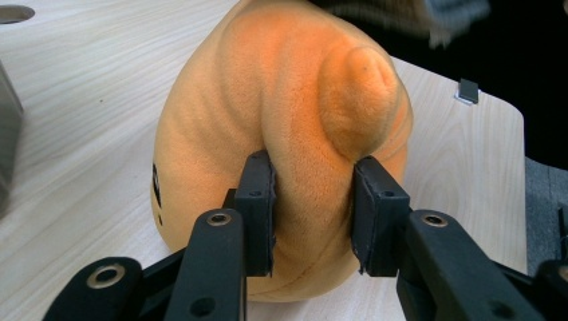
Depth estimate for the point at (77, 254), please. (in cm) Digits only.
15.2
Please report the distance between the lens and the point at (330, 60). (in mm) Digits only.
84
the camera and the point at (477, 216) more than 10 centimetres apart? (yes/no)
yes
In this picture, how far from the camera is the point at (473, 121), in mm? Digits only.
297
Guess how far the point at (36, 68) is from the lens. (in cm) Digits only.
25.1
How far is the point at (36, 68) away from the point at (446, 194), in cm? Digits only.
35.8
